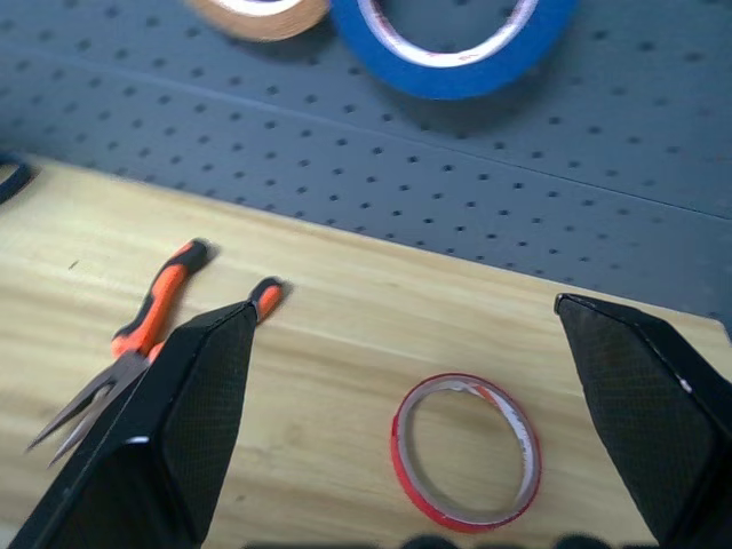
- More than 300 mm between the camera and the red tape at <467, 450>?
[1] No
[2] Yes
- [1]
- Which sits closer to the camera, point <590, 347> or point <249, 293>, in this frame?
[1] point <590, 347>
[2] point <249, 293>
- [1]
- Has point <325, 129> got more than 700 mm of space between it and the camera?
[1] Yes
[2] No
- [2]
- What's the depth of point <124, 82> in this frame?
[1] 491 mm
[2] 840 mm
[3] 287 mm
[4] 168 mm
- [3]
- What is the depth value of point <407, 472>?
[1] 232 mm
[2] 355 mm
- [1]
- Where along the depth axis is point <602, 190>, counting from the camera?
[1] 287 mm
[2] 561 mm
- [1]
